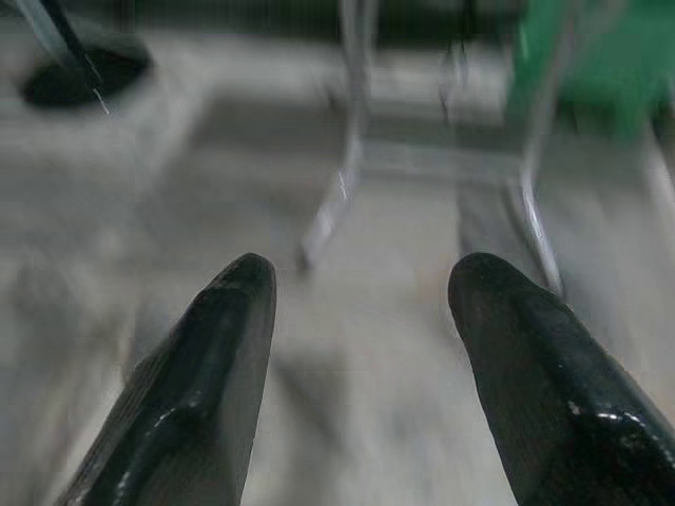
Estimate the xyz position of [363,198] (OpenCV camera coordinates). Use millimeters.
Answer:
(50, -110, 935)

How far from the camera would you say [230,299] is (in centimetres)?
7.2

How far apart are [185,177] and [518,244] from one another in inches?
29.37

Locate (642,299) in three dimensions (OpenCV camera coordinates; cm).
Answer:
(58.7, 9.9, 82.8)

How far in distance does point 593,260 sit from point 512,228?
0.170 metres

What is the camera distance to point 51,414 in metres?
0.753

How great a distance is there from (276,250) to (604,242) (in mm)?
681

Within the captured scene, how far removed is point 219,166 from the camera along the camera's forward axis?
0.995 meters

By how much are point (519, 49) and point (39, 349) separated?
46.57 inches

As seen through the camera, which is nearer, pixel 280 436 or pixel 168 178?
pixel 280 436

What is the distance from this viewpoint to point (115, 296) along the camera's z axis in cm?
83.0

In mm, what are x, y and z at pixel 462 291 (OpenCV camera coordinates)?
(28, 10, 98)

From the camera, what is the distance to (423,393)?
0.719 meters

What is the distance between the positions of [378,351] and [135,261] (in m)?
0.518

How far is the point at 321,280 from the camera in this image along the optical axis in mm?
831

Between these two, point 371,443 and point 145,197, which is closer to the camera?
point 371,443

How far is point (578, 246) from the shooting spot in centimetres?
88.3

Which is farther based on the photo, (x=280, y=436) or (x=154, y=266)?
(x=154, y=266)

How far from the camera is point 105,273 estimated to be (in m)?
0.852

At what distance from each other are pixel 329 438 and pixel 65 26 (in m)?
1.216

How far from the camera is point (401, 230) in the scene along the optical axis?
893mm
